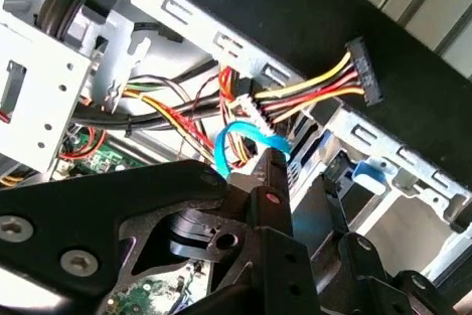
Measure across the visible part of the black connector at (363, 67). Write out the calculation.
Actual size ~ 2.4 cm
Endpoints: (354, 40), (376, 103)
Apparent size = sqrt((376 - 354)**2 + (103 - 40)**2) = 67 px
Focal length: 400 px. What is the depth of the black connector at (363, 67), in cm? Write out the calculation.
Depth = focal length * actual size / apparent size = 400 * 2.4 / 67 = 14.3 cm
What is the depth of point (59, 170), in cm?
33.5
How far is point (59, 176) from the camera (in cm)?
32.9
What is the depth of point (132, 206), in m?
0.088
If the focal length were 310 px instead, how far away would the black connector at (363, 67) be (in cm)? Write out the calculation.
Depth = focal length * actual size / apparent size = 310 * 2.4 / 67 = 11.1 cm
